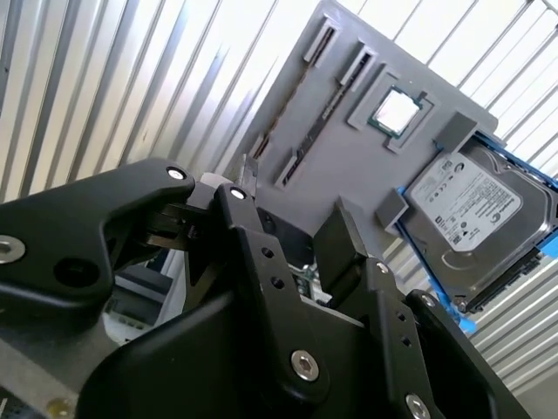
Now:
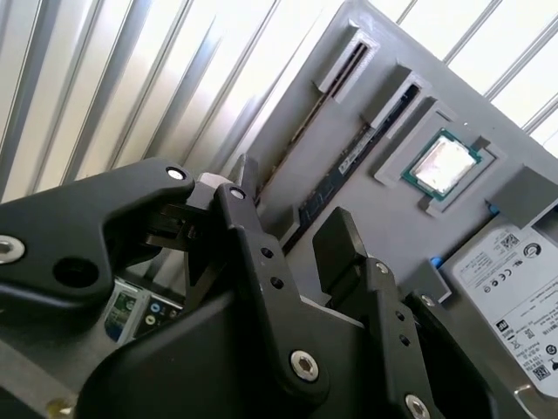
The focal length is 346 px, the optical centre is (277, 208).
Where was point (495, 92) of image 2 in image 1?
[431, 59]
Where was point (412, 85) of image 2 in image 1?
[366, 53]
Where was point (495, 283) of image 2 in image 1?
[436, 194]
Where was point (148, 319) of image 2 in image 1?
hidden
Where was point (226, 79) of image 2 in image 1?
[242, 57]
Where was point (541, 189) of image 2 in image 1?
[465, 125]
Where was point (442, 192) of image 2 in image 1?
[397, 132]
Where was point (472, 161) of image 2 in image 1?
[417, 108]
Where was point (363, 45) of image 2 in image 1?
[331, 29]
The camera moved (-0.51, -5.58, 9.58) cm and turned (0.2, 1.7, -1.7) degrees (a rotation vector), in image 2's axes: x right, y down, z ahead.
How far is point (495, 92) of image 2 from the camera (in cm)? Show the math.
In image 1: (431, 59)
Lens distortion: small
With the camera's turn undone = (431, 59) rotated by (-0.2, -1.7, 1.7) degrees = (423, 67)
Disparity in x = 423 − 495 = -72 px
Pixels from centre = 423 − 277 = 146 px
Depth = (focal length × move right − pixels from centre × move ahead) ÷ disparity = (346 × (-0.51) − 146 × 9.58) ÷ (-72) = (-176.46 − 1398.68) ÷ (-72) = -1575.14 ÷ (-72) = 21.9 cm
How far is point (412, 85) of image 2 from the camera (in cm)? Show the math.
In image 1: (366, 53)
Lens distortion: small
With the camera's turn undone = (366, 53) rotated by (-0.2, -1.7, 1.7) degrees = (359, 58)
Disparity in x = 359 − 412 = -53 px
Pixels from centre = 359 − 277 = 82 px
Depth = (focal length × move right − pixels from centre × move ahead) ÷ disparity = (346 × (-0.51) − 82 × 9.58) ÷ (-53) = (-176.46 − 785.56) ÷ (-53) = -962.02 ÷ (-53) = 18.2 cm
